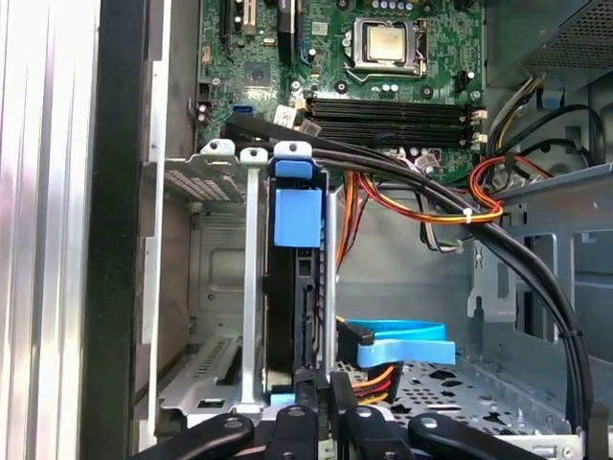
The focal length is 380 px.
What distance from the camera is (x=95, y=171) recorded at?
152mm

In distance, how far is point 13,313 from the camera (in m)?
0.313

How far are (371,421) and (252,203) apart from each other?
107 millimetres

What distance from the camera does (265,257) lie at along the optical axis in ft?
0.580

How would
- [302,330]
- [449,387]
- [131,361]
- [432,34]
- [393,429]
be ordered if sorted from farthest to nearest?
1. [432,34]
2. [449,387]
3. [302,330]
4. [131,361]
5. [393,429]

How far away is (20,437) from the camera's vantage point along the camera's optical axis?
308 mm

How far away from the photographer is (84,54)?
12.96 inches

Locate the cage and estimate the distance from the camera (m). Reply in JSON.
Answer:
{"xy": [251, 288], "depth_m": 0.173}

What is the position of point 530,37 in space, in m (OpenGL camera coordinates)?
(0.168, 0.148, -0.282)

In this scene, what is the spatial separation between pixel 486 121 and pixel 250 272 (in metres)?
0.255

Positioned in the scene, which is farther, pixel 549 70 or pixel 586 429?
pixel 549 70

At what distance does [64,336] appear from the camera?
31.4 centimetres

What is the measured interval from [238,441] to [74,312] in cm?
28.0

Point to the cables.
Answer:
(431, 192)

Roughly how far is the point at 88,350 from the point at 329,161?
0.168m

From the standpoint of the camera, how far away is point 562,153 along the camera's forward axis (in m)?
0.342

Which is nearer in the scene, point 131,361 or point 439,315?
point 131,361

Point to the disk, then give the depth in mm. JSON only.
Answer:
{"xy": [292, 288], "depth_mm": 175}

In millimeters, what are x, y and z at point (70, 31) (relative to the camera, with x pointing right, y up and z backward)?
(-208, 179, -329)

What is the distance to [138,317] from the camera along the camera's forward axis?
0.508 feet
